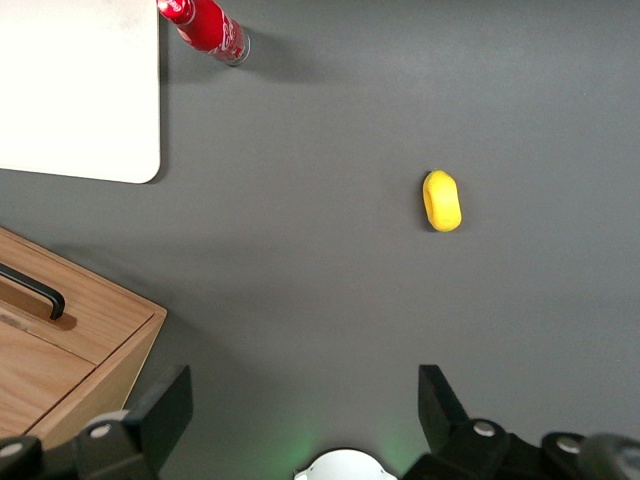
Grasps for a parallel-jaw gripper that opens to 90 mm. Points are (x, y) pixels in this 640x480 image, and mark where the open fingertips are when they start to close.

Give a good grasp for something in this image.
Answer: [[417, 203], [459, 196]]

